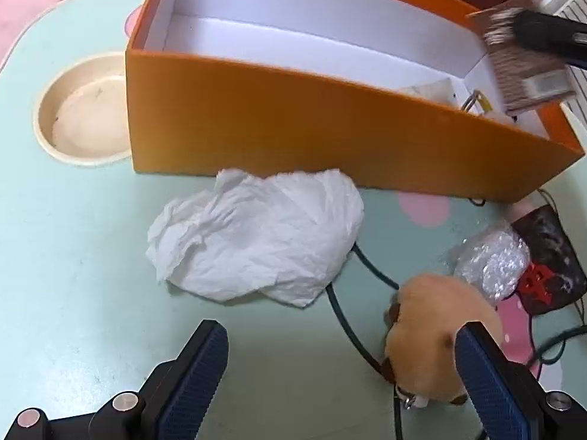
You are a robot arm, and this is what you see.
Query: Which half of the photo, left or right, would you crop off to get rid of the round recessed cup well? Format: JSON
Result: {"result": "left"}
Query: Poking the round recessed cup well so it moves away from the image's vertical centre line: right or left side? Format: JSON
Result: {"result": "right"}
